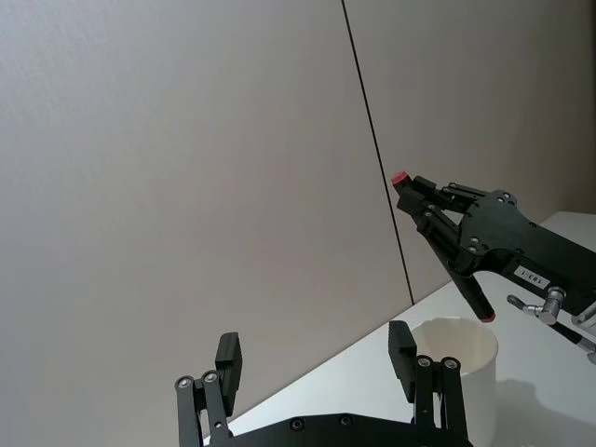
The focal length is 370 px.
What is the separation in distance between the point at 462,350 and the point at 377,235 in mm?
222

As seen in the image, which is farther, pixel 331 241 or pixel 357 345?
pixel 357 345

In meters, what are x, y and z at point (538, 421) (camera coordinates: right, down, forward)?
(0.248, 0.211, 0.377)

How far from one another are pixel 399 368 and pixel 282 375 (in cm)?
40.2

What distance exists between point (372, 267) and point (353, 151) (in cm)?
18.4

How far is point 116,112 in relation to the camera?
1.261ft

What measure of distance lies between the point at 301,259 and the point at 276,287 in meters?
0.052

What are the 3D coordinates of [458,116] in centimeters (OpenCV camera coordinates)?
(26.6, -17.0, 61.2)

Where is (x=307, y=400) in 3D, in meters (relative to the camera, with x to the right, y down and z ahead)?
(0.011, 0.247, 0.493)

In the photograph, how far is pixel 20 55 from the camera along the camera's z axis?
340 millimetres

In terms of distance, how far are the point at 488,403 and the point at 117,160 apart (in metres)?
0.445

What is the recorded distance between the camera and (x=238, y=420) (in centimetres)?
49.3

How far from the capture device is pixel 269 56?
17.87 inches

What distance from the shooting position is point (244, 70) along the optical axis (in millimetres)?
442

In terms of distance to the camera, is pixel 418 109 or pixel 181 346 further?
pixel 418 109

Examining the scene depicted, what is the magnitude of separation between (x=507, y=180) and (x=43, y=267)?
0.738 meters

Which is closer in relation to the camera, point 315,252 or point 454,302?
point 315,252

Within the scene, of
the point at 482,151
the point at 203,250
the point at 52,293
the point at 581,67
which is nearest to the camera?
the point at 52,293

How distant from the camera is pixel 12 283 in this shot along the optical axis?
35.9 cm

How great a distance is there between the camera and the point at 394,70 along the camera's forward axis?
542mm

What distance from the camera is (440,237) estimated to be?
0.270 m

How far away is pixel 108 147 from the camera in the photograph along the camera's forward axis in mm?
385

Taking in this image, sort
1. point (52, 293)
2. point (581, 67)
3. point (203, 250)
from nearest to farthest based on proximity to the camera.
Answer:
point (52, 293)
point (203, 250)
point (581, 67)
